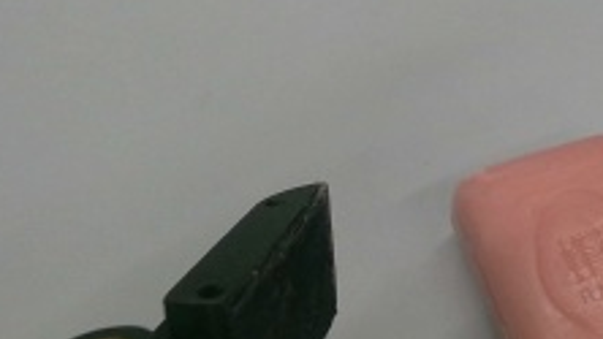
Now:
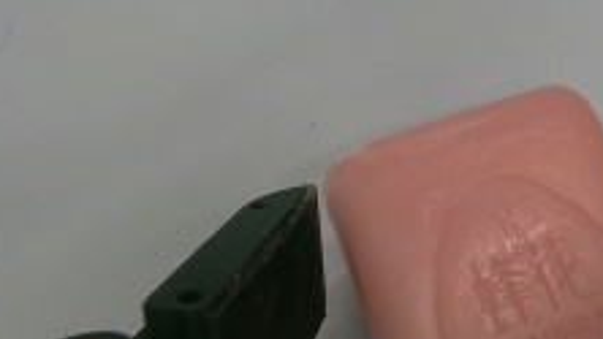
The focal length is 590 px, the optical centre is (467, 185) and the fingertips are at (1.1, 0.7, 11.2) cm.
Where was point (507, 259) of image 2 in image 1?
[581, 239]
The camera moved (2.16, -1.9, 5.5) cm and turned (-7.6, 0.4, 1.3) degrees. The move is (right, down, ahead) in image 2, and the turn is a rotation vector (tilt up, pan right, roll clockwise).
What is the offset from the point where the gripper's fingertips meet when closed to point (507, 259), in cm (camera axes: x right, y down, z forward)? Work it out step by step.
Same point in image 1: (581, 239)
Lens distortion: small
Without the rotation = (581, 239) rotated by (7.6, -0.4, -1.3) degrees = (577, 158)
Shift in y = 158 − 259 = -101 px
Pixels from centre = 158 − 185 = -27 px
Depth = (focal length × move down − pixels from centre × move ahead) ÷ shift = (590 × (-1.9) − (-27) × 5.5) ÷ (-101) = (-1121 − (-148.5)) ÷ (-101) = -972.5 ÷ (-101) = 9.6 cm
Right of the camera = (x − centre x) × depth ÷ focal length = (507 − 467) × 9.6 ÷ 590 = 0.7 cm
Down from the camera = (y − centre y) × depth ÷ focal length = (259 − 185) × 9.6 ÷ 590 = 1.2 cm
Offset = (right, down, depth) − fingertips = (0.7, 1.2, 9.6) − (1.1, 0.7, 11.2) = (-0.4, 0.5, -1.6) cm
Is that point where the fingertips would close? yes
